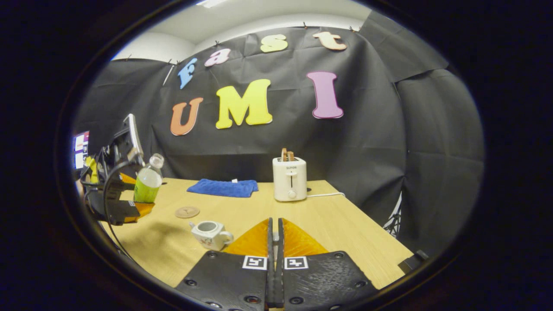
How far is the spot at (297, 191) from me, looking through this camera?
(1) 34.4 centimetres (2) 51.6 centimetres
2

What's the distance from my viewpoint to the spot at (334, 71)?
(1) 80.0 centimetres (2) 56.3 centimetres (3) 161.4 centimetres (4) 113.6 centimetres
2

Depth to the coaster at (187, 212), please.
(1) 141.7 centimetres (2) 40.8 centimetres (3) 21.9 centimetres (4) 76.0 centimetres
2

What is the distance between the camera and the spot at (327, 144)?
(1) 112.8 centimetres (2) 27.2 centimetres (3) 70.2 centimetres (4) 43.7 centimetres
3

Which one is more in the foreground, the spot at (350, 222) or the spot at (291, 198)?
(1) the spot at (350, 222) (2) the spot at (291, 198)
1

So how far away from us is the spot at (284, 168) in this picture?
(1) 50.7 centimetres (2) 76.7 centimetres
1

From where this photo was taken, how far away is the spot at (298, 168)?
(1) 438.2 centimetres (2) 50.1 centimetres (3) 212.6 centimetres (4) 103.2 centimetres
2

